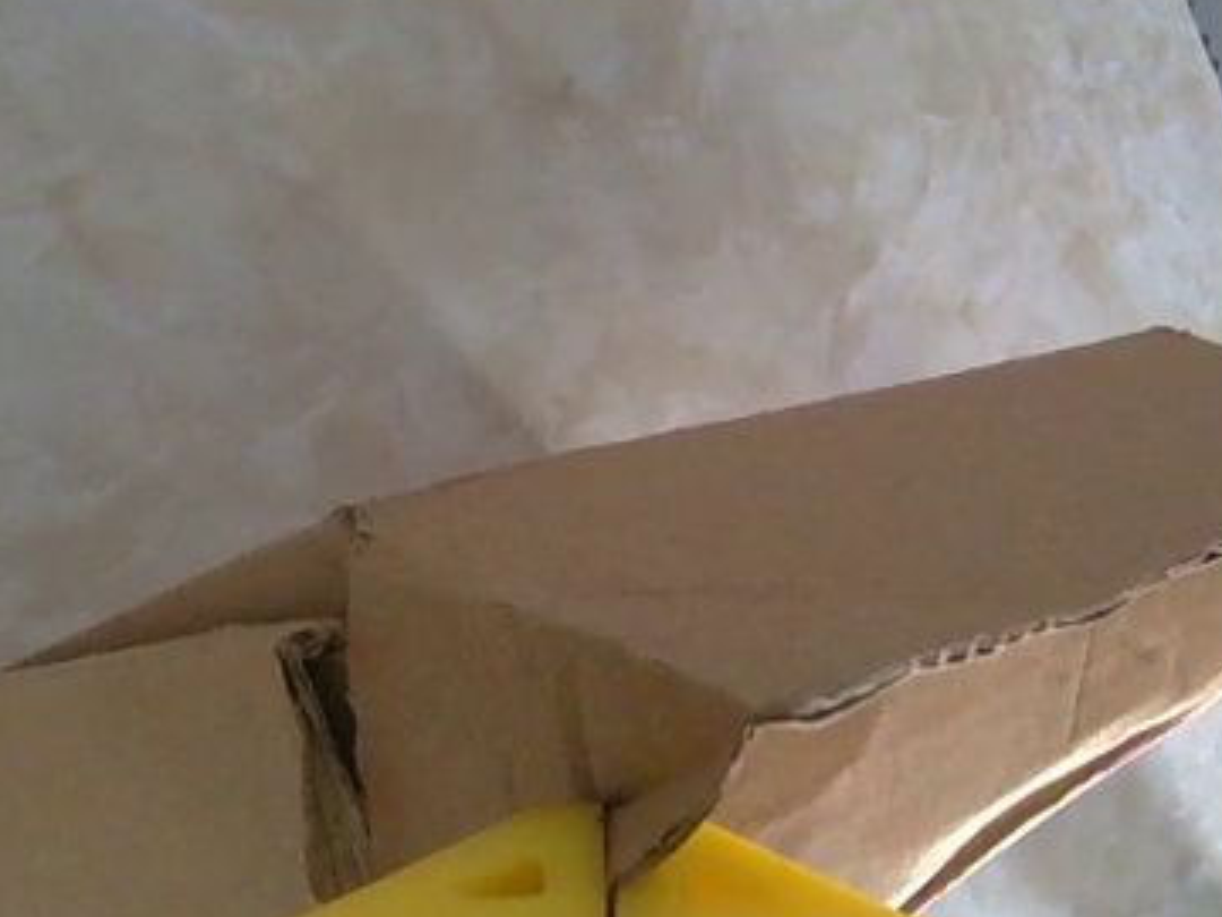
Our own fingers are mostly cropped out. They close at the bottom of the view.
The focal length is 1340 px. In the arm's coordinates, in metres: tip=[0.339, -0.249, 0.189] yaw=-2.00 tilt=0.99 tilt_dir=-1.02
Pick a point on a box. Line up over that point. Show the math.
Box: at (894, 528)
Going straight down, the gripper lands at: (229, 863)
Error right in the picture: about 0.028 m
Error up in the picture: about 0.028 m
Picture right, in the arm's axes = (cos(yaw), sin(yaw)) = (cos(-2.00), sin(-2.00)) = (-0.416, -0.909)
Picture up, in the arm's axes = (-sin(yaw), cos(yaw)) = (0.909, -0.416)
Move = error right * picture right + error up * picture up = 0.028 * (-0.416, -0.909) + 0.028 * (0.909, -0.416) = (0.014, -0.037) m
Target = tip + move = (0.339, -0.249) + (0.014, -0.037) = (0.353, -0.286) m
Length of the move = sqrt(0.014^2 + (-0.037)^2) = 0.040 m
Lined up before the move (within 0.02 m)? 0.040 >= 0.02, so no
